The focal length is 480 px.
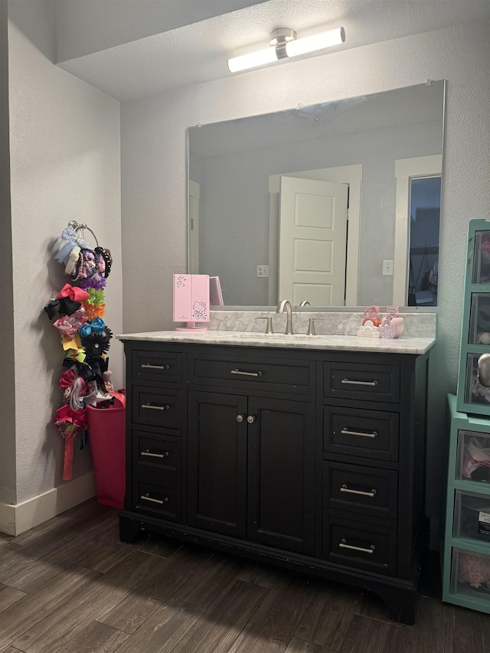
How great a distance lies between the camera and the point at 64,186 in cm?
242

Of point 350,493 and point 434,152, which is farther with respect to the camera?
point 434,152

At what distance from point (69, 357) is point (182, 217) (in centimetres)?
96

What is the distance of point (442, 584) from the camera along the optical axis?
1774mm

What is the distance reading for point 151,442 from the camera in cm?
209

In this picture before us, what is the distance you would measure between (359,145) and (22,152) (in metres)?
1.55

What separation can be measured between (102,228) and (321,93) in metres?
1.36

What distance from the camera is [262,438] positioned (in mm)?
1857

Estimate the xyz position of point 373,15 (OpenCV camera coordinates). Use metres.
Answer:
(0.52, -1.26, 1.93)

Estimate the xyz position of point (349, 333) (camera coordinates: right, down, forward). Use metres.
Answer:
(0.49, 0.03, 2.25)

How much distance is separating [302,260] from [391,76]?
905 millimetres

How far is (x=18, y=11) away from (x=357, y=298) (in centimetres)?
200

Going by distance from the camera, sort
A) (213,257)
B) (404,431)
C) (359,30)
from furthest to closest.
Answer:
(213,257)
(359,30)
(404,431)

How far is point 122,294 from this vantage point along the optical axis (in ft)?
9.30

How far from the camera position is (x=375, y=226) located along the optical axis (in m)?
2.19

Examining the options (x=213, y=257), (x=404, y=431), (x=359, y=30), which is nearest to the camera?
(x=404, y=431)

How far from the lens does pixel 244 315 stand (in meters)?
2.49

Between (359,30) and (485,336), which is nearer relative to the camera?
(485,336)

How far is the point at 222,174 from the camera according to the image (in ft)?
8.35

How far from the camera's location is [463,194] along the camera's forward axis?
2021 millimetres

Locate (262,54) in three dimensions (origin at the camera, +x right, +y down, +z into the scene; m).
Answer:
(0.08, -1.21, 2.12)

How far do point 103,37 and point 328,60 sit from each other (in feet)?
3.46
